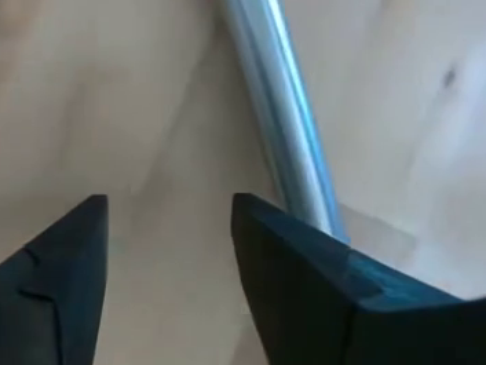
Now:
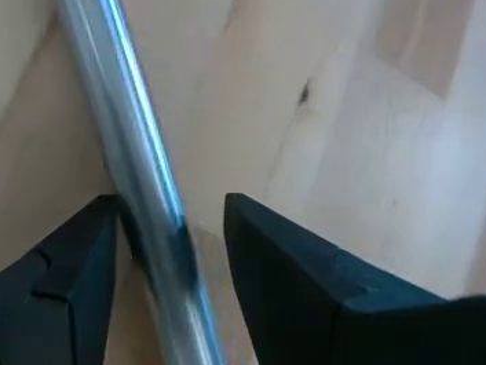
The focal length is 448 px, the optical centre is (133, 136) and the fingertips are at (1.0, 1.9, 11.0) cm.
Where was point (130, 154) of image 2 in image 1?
[285, 144]
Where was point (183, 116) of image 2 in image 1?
[335, 102]
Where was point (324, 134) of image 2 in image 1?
[467, 113]
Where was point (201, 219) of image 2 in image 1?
[347, 197]
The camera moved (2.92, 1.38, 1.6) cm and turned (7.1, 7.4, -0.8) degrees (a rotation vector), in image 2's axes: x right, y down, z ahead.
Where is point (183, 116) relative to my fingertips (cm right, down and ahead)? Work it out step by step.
Same point in image 1: (335, 102)
Lens distortion: small
Corrected for the turn = (335, 102) rotated by (-7.1, -7.4, 0.8) degrees = (269, 160)
Shift in x = 269 − 183 = 86 px
Pixels from centre = 269 − 133 = 136 px
Depth = (focal length × move right − pixels from centre × move ahead) / shift = (448 × 2.92 − 136 × 1.6) / 86 = (1308.16 − 217.6) / 86 = 1090.56 / 86 = 12.7 cm
Right of the camera = (x − centre x) × depth / focal length = (183 − 133) × 12.7 / 448 = 1.4 cm
Down from the camera = (y − centre y) × depth / focal length = (116 − 136) × 12.7 / 448 = -0.6 cm
Offset = (right, down, depth) − fingertips = (1.4, -0.6, 12.7) − (1.0, 1.9, 11.0) = (0.4, -2.5, 1.7) cm
Between the fingers? no
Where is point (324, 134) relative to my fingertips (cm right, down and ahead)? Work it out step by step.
Same point in image 1: (467, 113)
Lens distortion: small
Corrected for the turn = (467, 113) rotated by (-7.1, -7.4, 0.8) degrees = (385, 172)
Shift in x = 385 − 324 = 61 px
Pixels from centre = 385 − 133 = 252 px
Depth = (focal length × move right − pixels from centre × move ahead) / shift = (448 × 2.92 − 252 × 1.6) / 61 = (1308.16 − 403.2) / 61 = 904.96 / 61 = 14.8 cm
Right of the camera = (x − centre x) × depth / focal length = (324 − 133) × 14.8 / 448 = 6.3 cm
Down from the camera = (y − centre y) × depth / focal length = (134 − 136) × 14.8 / 448 = -0.1 cm
Offset = (right, down, depth) − fingertips = (6.3, -0.1, 14.8) − (1.0, 1.9, 11.0) = (5.3, -2.0, 3.8) cm
Between the fingers? no
